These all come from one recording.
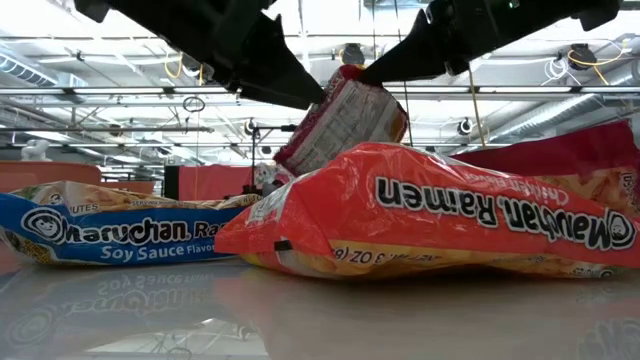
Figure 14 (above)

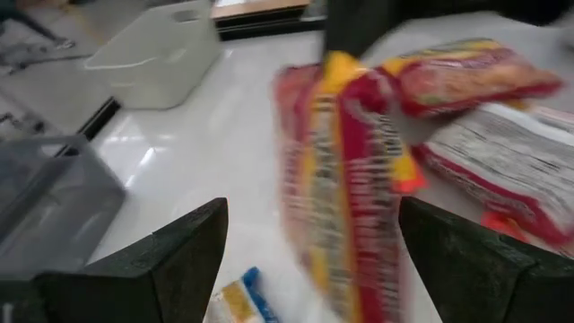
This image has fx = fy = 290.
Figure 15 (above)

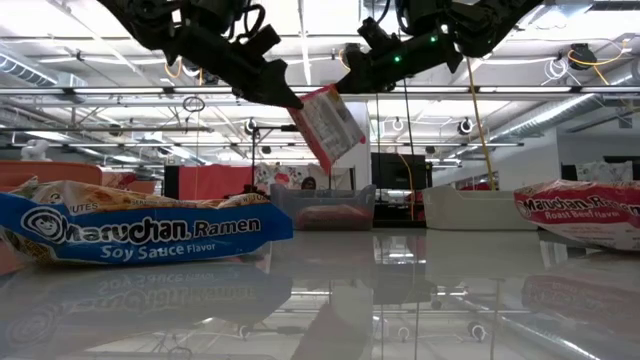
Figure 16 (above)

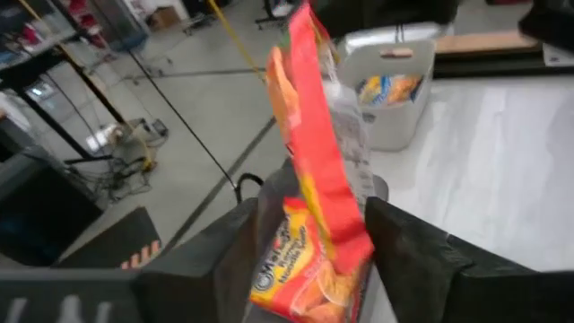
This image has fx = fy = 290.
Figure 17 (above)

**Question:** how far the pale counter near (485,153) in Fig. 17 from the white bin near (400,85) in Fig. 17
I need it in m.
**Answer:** 0.164 m.

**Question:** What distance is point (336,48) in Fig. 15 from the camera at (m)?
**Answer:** 0.116 m.

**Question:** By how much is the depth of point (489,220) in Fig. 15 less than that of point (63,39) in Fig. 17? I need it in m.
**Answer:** 1.717 m.

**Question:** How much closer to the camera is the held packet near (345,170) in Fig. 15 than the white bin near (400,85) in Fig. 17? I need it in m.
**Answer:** 0.352 m.

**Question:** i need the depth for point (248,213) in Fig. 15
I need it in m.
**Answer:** 0.282 m.

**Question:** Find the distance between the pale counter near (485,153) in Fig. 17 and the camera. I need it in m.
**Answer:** 0.360 m.

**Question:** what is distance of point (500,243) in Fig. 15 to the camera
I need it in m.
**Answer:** 0.069 m.

